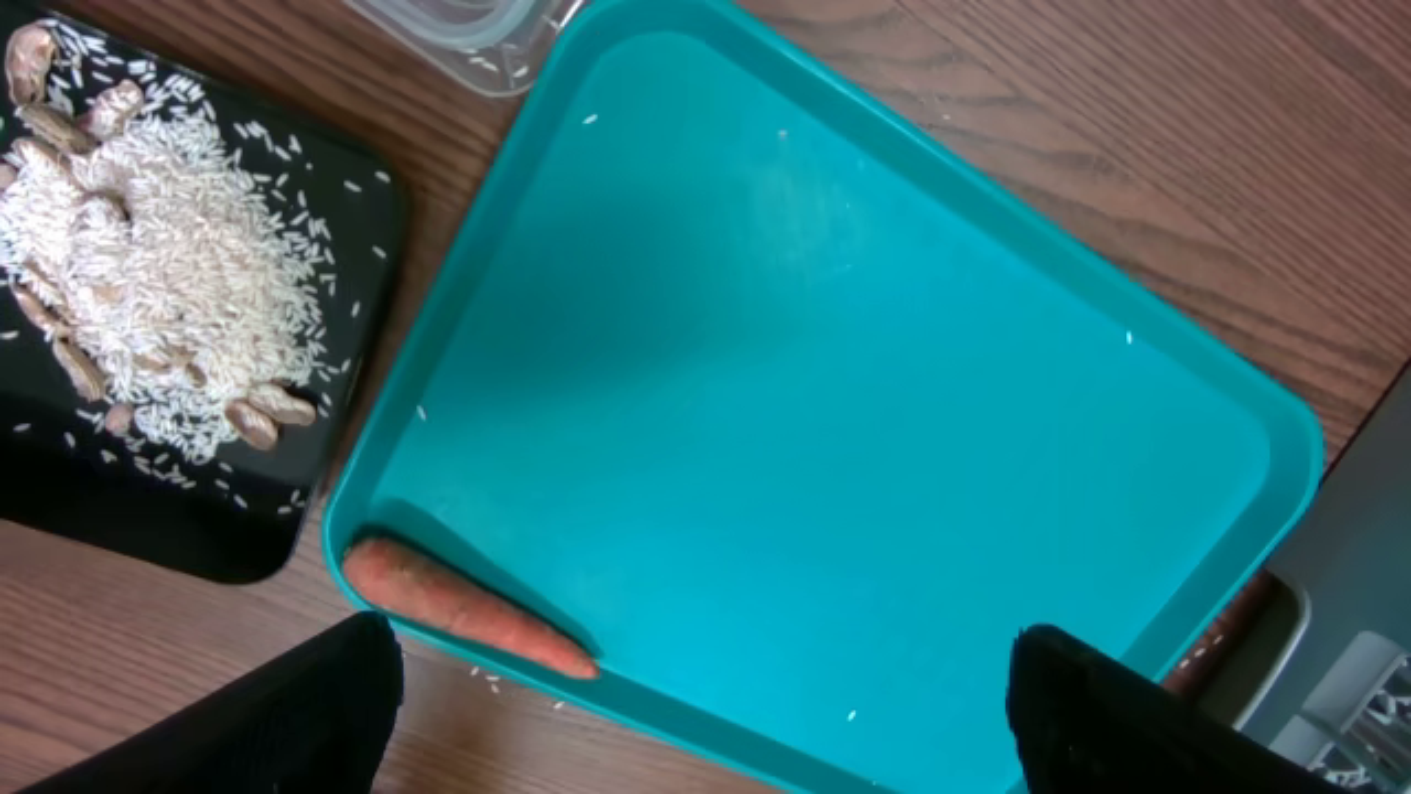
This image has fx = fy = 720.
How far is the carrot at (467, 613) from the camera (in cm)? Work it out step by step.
Real span ≈ 12.9 cm
Edges: (346, 553), (595, 678)
Apparent span = √((595 - 346)² + (678 - 553)²) = 279 px
Distance from the camera = focal length · real span / apparent span = 720 · 12.9 / 279 = 33.3 cm
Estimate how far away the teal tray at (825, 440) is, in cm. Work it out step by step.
Real span ≈ 30.0 cm
Edges: (632, 721), (993, 183)
Apparent span = √((993 - 632)² + (721 - 183)²) = 648 px
Distance from the camera = focal length · real span / apparent span = 720 · 30.0 / 648 = 33.3 cm
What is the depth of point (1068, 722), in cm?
8.1
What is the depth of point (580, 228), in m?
0.29
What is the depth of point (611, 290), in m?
0.30
